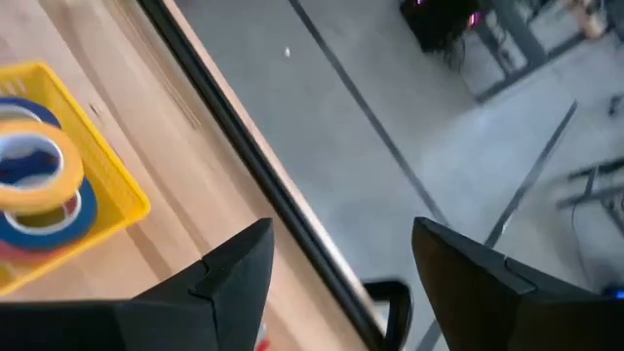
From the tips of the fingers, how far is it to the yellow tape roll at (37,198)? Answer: 8.6 inches
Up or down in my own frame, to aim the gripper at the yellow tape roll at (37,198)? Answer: down
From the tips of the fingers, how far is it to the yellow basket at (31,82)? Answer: 11.8 inches
